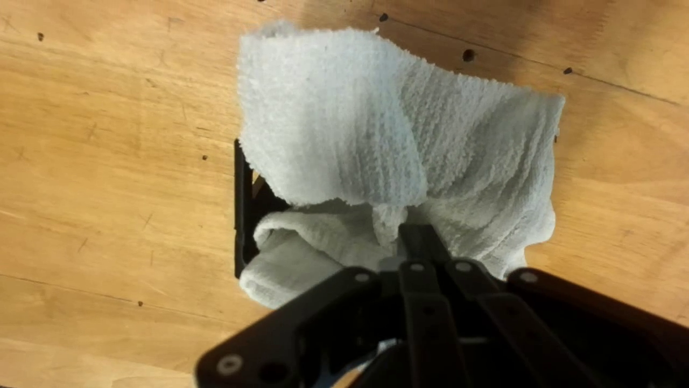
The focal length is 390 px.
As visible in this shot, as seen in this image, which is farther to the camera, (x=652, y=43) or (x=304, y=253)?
(x=652, y=43)

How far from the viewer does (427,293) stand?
107 millimetres

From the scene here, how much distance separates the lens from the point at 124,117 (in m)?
0.318

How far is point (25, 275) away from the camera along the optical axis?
0.376 metres

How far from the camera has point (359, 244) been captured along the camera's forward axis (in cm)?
19.2

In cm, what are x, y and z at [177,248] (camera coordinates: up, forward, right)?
(-4.7, 36.4, -15.5)

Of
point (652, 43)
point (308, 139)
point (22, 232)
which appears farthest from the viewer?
point (22, 232)

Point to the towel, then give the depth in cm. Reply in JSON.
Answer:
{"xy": [334, 118], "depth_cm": 15.9}

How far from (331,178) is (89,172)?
269 millimetres

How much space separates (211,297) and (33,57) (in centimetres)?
24.5

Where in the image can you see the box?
(240,215)

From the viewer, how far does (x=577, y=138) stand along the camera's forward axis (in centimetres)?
32.1

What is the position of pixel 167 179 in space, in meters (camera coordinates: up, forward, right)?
(0.015, 0.337, -0.152)

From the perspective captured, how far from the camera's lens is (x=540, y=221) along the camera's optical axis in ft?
0.621

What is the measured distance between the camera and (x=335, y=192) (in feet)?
0.570

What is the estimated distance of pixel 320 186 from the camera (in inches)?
6.79

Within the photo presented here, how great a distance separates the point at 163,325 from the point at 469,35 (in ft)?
1.263

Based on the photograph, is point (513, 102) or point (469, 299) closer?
point (469, 299)

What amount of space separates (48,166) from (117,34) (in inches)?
5.15
